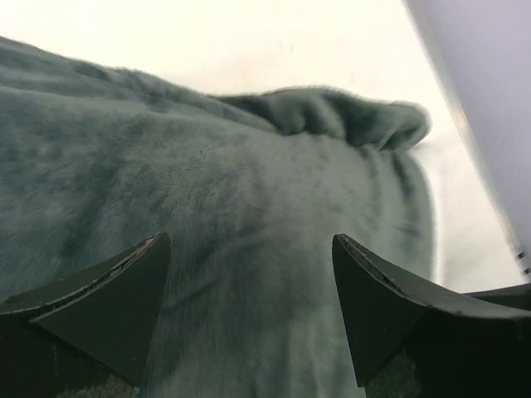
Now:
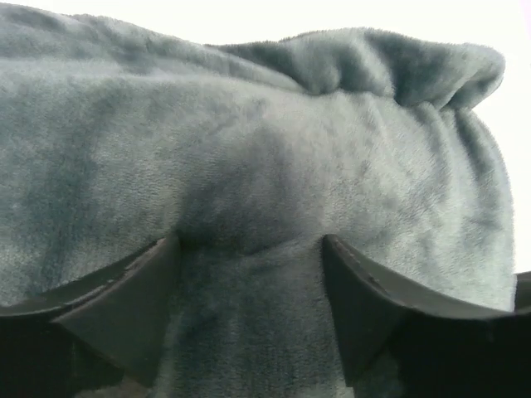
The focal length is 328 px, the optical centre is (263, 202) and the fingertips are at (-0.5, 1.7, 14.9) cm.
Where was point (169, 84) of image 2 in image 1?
[180, 119]
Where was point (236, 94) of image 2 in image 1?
[225, 128]
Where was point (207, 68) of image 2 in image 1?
[207, 111]
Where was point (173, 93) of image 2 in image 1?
[183, 124]
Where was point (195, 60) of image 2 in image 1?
[199, 106]
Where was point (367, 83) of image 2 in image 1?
[324, 128]
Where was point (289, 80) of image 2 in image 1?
[267, 123]
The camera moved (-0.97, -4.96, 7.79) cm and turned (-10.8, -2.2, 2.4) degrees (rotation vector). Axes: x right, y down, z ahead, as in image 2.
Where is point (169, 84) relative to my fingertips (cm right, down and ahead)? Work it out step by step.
Same point in image 1: (180, 119)
Lens distortion: small
Corrected for the turn = (180, 119) rotated by (10.8, 2.2, -2.4) degrees = (183, 54)
Shift in y = 54 − 84 = -30 px
Pixels from centre = 54 − 202 = -148 px
Depth = (focal length × move down − pixels from centre × move ahead) ÷ shift = (328 × (-4.96) − (-148) × 7.79) ÷ (-30) = (-1626.88 − (-1152.92)) ÷ (-30) = -473.96 ÷ (-30) = 15.8 cm
Right of the camera = (x − centre x) × depth ÷ focal length = (169 − 263) × 15.8 ÷ 328 = -4.5 cm
Down from the camera = (y − centre y) × depth ÷ focal length = (84 − 202) × 15.8 ÷ 328 = -5.7 cm
Offset = (right, down, depth) − fingertips = (-4.5, -5.7, 15.8) − (-0.5, 1.7, 14.9) = (-4.0, -7.4, 0.9) cm
Between the fingers? no
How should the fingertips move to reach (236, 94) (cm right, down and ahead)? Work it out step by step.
Same point in image 1: (225, 128)
Lens distortion: small
Corrected for the turn = (225, 128) rotated by (10.8, 2.2, -2.4) degrees = (231, 61)
Shift in y = 61 − 94 = -33 px
Pixels from centre = 61 − 202 = -141 px
Depth = (focal length × move down − pixels from centre × move ahead) ÷ shift = (328 × (-4.96) − (-141) × 7.79) ÷ (-33) = (-1626.88 − (-1098.39)) ÷ (-33) = -528.49 ÷ (-33) = 16.0 cm
Right of the camera = (x − centre x) × depth ÷ focal length = (236 − 263) × 16.0 ÷ 328 = -1.3 cm
Down from the camera = (y − centre y) × depth ÷ focal length = (94 − 202) × 16.0 ÷ 328 = -5.3 cm
Offset = (right, down, depth) − fingertips = (-1.3, -5.3, 16.0) − (-0.5, 1.7, 14.9) = (-0.8, -7.0, 1.1) cm
Between the fingers? no
